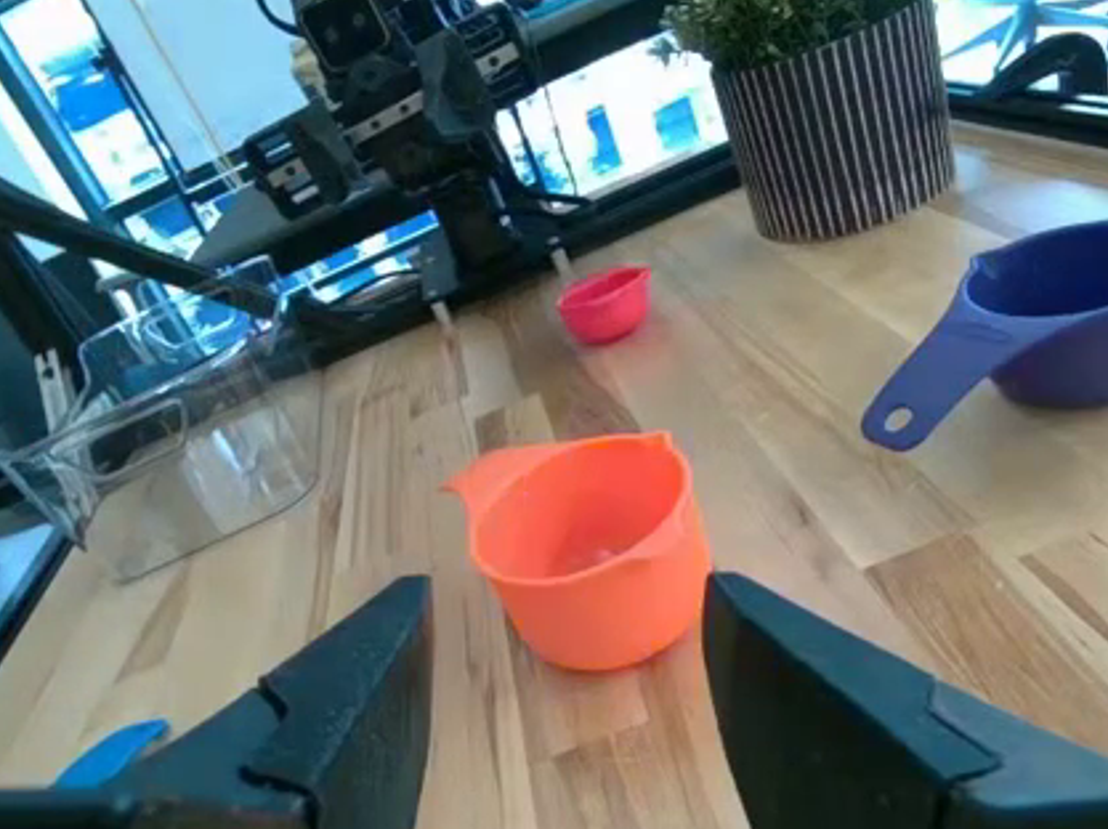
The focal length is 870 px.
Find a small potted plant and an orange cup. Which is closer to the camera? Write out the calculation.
Small potted plant: pixel (819, 49), depth ≈ 48.6 cm
Orange cup: pixel (583, 540), depth ≈ 35.9 cm
Comparison: 35.9 < 48.6
Closer to the camera: orange cup
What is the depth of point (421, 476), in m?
0.505
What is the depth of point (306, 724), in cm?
6.6
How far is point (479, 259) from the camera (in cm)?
72.2
